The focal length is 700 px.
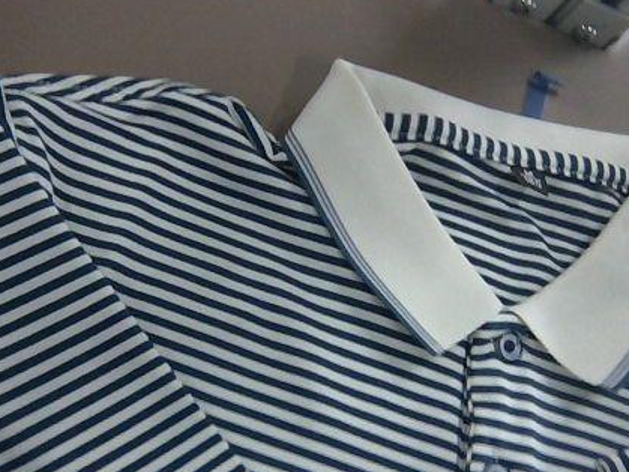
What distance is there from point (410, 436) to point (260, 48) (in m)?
0.16

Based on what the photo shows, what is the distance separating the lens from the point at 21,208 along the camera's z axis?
8.70 inches

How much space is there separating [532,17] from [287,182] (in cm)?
16.5

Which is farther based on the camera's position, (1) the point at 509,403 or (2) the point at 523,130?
(2) the point at 523,130

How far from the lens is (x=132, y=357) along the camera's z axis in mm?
217

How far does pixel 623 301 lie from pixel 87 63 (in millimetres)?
231

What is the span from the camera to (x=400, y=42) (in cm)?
31.0

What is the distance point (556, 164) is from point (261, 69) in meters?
0.13

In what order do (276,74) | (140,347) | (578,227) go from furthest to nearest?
(578,227) > (276,74) > (140,347)

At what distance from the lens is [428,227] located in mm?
270

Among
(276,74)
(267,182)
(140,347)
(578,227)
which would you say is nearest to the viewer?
(140,347)

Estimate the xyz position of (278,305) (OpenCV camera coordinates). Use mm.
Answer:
(-13, 25, 245)

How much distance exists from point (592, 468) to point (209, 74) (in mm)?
209

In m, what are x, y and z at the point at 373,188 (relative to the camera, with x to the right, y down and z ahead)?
(0.022, -0.018, 0.264)

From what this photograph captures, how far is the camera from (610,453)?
0.889 feet

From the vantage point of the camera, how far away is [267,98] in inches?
10.92

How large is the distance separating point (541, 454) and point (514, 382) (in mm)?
27

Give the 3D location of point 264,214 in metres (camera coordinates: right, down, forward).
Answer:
(-0.018, -0.008, 0.256)

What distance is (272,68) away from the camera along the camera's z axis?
283mm

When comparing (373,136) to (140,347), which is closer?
(140,347)

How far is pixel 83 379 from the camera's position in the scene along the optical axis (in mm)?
210

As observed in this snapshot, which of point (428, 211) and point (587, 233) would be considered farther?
point (587, 233)

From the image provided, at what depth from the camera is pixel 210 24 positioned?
0.28 m
